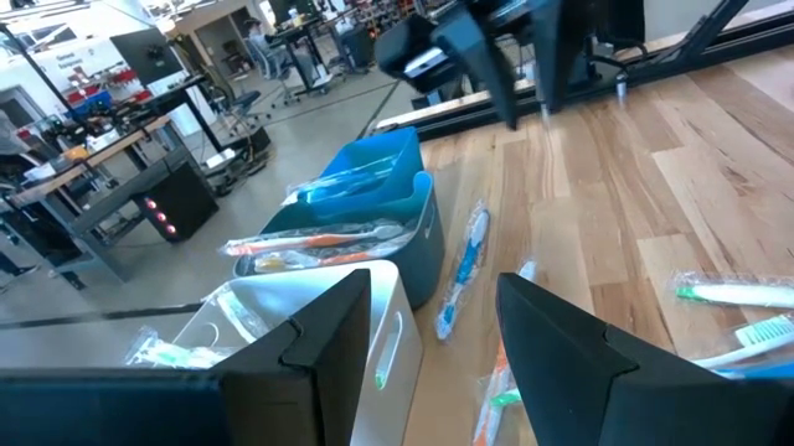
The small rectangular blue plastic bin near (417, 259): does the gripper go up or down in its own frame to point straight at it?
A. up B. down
B
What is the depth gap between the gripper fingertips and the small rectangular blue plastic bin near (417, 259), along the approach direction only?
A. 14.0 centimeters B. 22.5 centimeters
B
